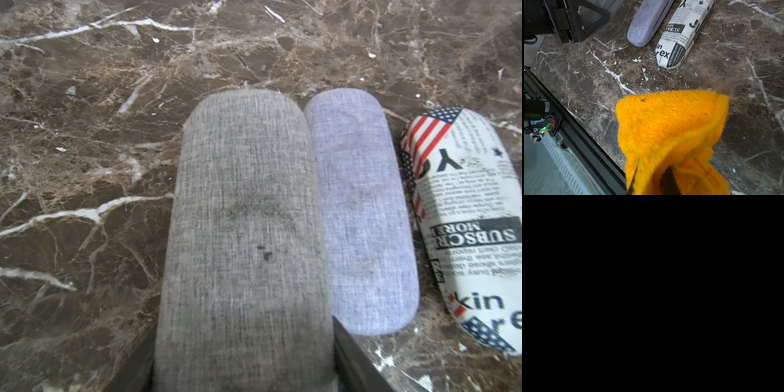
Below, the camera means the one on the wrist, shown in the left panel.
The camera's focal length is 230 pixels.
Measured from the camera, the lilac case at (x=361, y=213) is 6 in away.
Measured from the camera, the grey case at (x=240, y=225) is 3 in away.
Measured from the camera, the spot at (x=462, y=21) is 11 in away.
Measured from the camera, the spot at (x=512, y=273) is 6 in away.
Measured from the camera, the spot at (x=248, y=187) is 3 in away.
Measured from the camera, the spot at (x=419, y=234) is 7 in away.
